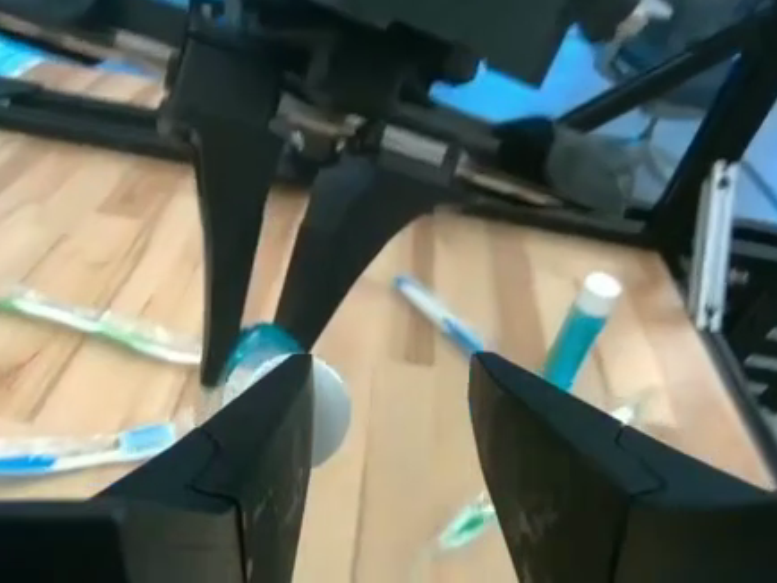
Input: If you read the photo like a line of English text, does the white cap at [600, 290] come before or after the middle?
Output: after
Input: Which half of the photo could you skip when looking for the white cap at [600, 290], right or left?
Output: left
